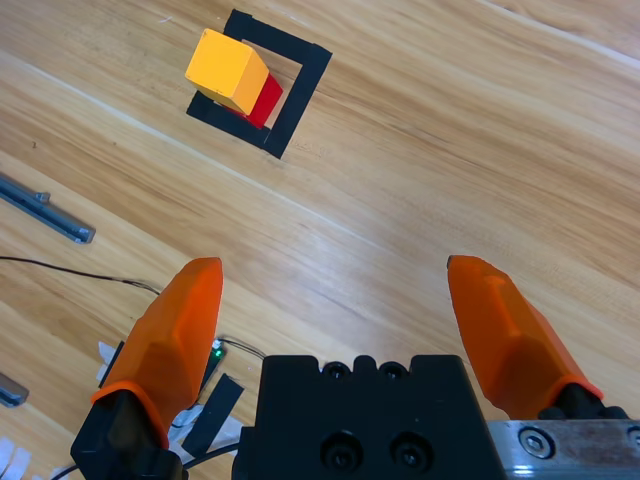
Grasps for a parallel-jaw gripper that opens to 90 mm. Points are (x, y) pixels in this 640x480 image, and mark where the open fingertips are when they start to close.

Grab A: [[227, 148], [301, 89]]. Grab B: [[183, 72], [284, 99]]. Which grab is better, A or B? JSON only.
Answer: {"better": "B", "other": "slips"}

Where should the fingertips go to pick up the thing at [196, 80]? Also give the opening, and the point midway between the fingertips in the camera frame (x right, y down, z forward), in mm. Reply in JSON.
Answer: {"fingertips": [[200, 111], [272, 49]], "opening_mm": 73, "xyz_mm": [-65, -130, 303]}

